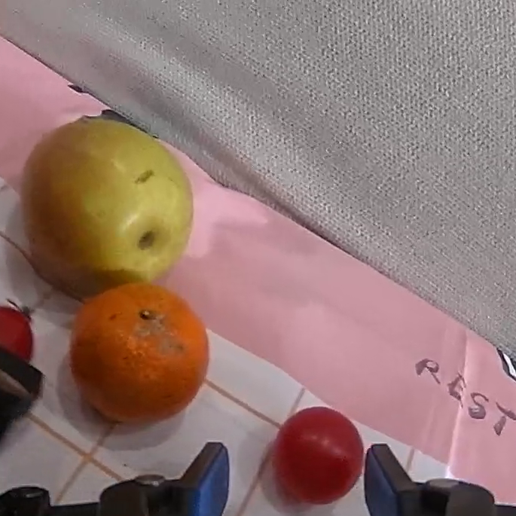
[INFO] distance camera to the orange (centimetres): 16
[INFO] the orange grip opening (centimetres): 4
